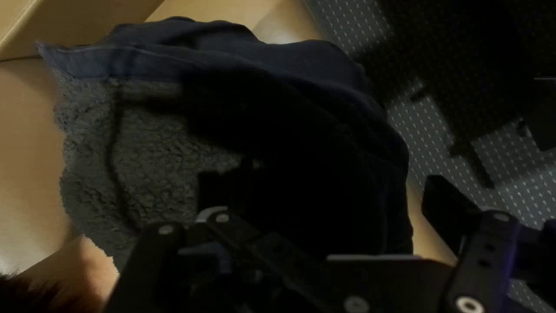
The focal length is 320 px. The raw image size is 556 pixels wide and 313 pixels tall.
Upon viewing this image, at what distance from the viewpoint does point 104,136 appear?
21.1cm

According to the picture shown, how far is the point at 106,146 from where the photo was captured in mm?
209

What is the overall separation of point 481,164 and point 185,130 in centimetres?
112.5

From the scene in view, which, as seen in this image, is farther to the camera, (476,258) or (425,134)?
(425,134)

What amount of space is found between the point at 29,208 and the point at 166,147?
0.596 metres

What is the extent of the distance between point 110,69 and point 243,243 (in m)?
0.175

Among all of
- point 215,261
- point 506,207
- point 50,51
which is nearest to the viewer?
point 215,261

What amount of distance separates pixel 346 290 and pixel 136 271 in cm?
5.7

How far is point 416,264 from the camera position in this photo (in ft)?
0.308

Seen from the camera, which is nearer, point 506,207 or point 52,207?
point 52,207

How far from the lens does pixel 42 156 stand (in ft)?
2.177

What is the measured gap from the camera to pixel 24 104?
0.677m

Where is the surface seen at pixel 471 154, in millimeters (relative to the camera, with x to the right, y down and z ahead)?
(641, -7, 1064)

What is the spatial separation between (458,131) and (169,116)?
1079 millimetres

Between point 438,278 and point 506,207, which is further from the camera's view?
point 506,207

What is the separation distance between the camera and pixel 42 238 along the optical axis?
0.614 m

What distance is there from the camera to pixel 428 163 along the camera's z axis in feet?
3.652

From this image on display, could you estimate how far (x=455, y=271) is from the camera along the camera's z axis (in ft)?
0.261

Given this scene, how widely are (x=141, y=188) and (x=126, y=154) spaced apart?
2.5 centimetres

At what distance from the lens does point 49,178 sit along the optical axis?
2.159ft

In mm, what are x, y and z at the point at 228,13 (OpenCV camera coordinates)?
(-116, -326, 723)

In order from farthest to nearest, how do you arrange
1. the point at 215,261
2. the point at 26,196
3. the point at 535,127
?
the point at 535,127, the point at 26,196, the point at 215,261

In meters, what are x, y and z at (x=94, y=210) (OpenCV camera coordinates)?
(-0.113, 0.033, 0.195)
